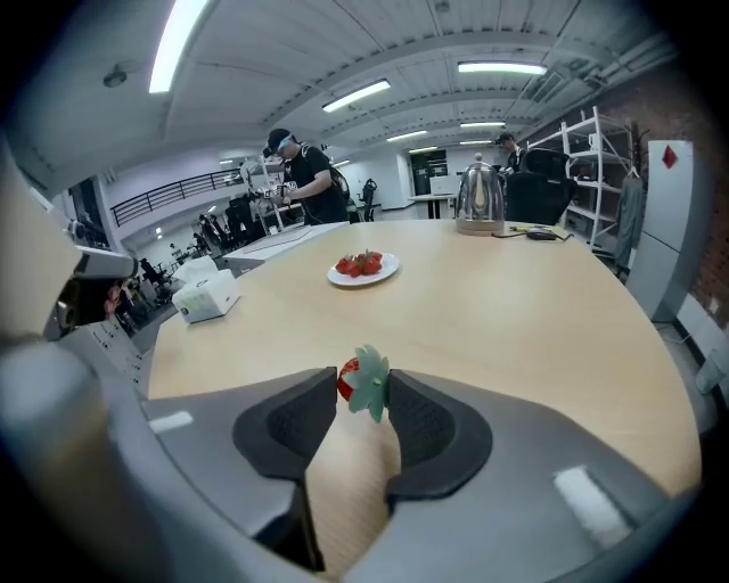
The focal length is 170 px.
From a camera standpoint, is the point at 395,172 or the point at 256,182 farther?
the point at 395,172

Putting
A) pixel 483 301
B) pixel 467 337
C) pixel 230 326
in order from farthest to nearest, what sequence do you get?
pixel 230 326 → pixel 483 301 → pixel 467 337

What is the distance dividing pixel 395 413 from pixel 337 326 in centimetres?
15.4

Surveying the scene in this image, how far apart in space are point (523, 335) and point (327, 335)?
237mm

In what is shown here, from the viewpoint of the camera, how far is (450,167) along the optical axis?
14.923ft

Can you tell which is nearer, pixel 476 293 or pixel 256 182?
pixel 476 293

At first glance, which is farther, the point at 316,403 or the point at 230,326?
the point at 230,326

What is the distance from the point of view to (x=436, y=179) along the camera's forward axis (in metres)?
2.06

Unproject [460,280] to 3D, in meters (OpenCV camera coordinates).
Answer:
(0.159, -0.007, 0.266)

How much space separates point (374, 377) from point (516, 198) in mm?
1200

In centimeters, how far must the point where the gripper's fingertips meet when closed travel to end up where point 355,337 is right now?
10.0

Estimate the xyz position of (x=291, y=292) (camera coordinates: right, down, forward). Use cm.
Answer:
(-15.8, 1.5, 34.8)

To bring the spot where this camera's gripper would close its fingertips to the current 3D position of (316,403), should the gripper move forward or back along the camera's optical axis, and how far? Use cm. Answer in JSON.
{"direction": "back", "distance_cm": 2.5}

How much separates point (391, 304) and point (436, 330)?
0.261 feet

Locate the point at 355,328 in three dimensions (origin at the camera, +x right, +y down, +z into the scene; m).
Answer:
(-0.013, 0.057, 0.220)

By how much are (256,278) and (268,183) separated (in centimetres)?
288.7

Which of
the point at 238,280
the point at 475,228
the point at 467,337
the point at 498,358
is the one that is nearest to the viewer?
the point at 498,358

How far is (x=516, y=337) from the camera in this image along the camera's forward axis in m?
0.15

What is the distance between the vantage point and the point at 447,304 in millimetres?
224

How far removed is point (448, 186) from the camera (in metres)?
2.01

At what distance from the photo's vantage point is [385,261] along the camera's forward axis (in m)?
0.36

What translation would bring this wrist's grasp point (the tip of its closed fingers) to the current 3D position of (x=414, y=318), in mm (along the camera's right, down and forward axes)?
(69, -10, 108)

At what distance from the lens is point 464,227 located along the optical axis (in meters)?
0.47

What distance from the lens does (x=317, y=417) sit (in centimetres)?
8.1

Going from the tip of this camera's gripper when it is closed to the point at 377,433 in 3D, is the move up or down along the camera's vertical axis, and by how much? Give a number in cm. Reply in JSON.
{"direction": "down", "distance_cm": 6.3}

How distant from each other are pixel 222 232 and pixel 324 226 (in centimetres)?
395.4

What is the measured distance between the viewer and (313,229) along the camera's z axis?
1.05 metres
